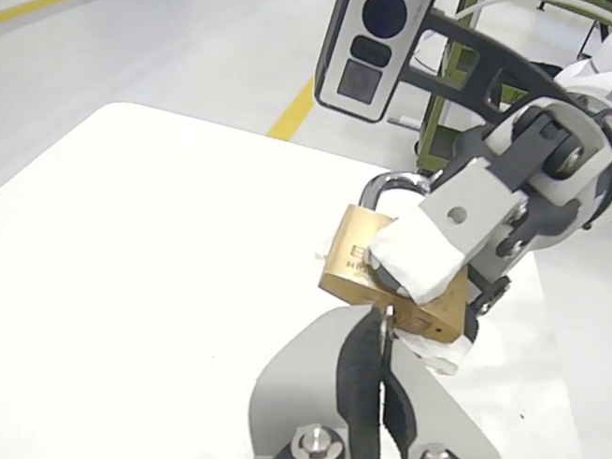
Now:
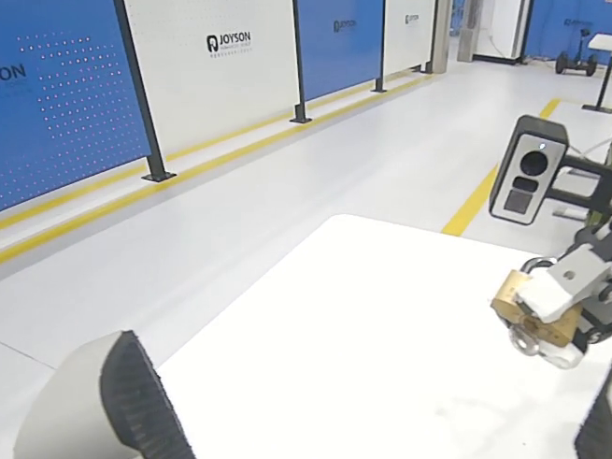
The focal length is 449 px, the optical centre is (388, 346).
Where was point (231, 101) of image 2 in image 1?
out of view
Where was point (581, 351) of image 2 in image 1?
[470, 338]
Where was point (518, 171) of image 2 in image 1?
[359, 26]
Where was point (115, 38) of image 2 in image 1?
out of view
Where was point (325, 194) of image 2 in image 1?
[117, 80]
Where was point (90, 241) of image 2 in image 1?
out of view
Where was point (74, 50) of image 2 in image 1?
out of view
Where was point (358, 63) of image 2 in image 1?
out of view
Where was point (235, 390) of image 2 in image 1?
out of view
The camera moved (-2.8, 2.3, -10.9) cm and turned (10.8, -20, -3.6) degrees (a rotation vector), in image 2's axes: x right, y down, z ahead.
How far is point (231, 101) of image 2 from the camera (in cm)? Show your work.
Match in image 1: out of view, so can't triangulate
Estimated depth ≈ 271.1 cm
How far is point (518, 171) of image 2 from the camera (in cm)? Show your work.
Match in image 1: (359, 26)
Lens distortion: too large to triangulate
Estimated depth ≈ 30.2 cm
